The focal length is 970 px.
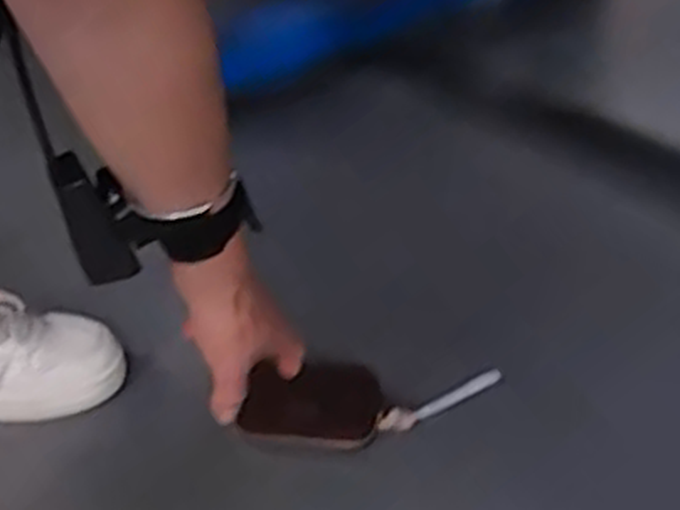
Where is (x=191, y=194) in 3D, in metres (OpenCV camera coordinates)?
(-0.072, -0.029, 0.468)

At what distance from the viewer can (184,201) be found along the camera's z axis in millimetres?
471

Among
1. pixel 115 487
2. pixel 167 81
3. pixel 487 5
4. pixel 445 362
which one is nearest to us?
pixel 167 81

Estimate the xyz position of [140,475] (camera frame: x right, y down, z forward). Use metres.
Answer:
(-0.154, 0.170, 0.747)

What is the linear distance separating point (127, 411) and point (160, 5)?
1.612ft

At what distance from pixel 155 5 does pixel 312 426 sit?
1.466 ft

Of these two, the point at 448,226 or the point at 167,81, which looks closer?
the point at 167,81

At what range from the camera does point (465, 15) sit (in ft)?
4.849

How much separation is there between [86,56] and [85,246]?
0.539 feet

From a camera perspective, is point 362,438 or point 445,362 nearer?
point 362,438

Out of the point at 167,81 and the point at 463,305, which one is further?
the point at 463,305

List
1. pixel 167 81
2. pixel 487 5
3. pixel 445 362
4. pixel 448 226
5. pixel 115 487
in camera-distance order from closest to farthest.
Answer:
pixel 167 81 → pixel 115 487 → pixel 445 362 → pixel 448 226 → pixel 487 5

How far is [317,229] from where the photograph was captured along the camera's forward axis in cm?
108.8

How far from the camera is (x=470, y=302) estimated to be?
994 millimetres

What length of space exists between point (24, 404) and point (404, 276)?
0.413 meters

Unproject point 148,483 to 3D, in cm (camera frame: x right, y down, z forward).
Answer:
(-14.6, 17.5, 74.3)

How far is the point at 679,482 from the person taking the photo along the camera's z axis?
769 mm

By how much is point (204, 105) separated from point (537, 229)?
2.233 feet

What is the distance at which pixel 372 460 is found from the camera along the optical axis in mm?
762

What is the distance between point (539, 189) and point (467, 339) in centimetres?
23.2

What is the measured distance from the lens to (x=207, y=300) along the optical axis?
548mm

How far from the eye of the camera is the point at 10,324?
2.627 feet

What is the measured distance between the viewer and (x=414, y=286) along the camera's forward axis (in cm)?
101.9
